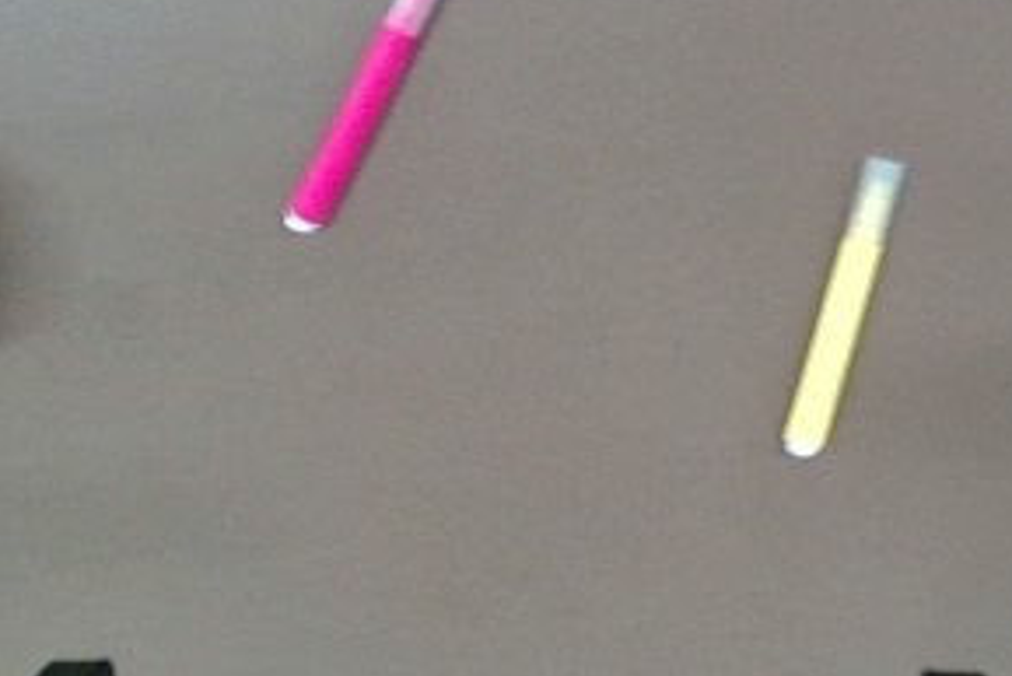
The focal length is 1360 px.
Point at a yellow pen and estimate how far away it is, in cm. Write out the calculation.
Pixel: (859, 260)
Endpoints: (799, 457), (887, 158)
Apparent size = √((887 − 799)² + (457 − 158)²) = 312 px
True size ≈ 13.6 cm
Depth = focal length × true size ÷ apparent size = 1360 × 13.6 ÷ 312 = 59.3 cm
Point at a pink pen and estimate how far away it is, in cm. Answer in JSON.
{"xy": [390, 50], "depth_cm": 56.6}
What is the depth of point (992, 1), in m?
0.551
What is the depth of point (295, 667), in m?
0.639
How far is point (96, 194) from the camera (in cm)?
59.7
